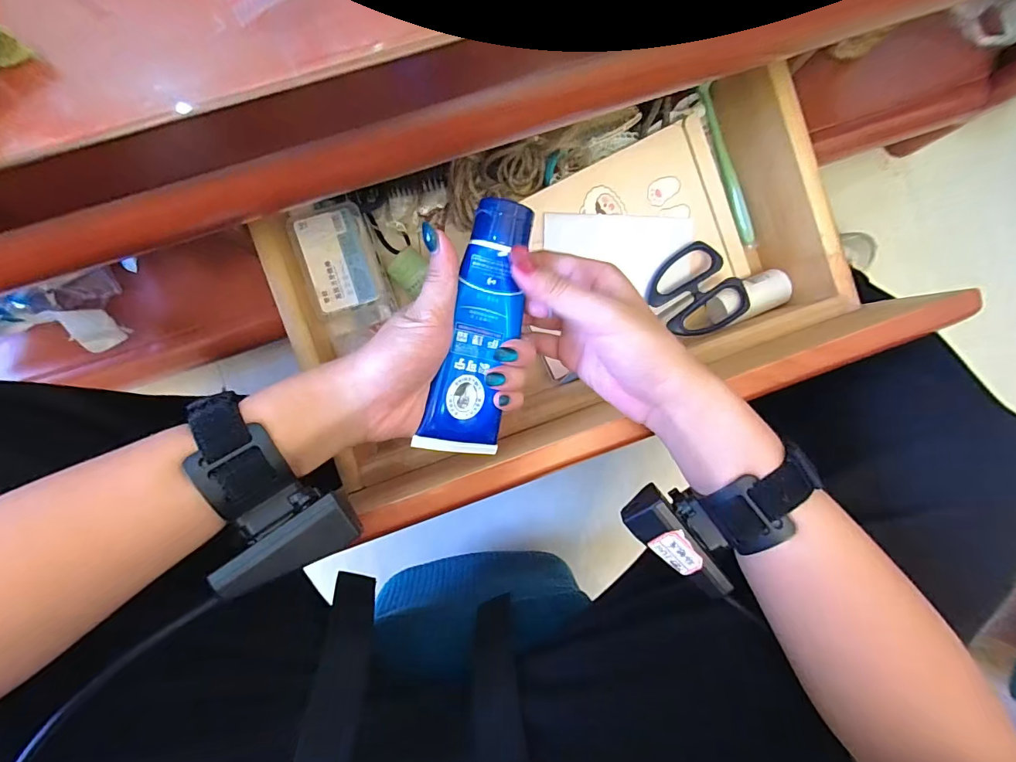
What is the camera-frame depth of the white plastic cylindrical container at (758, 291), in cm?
43.1
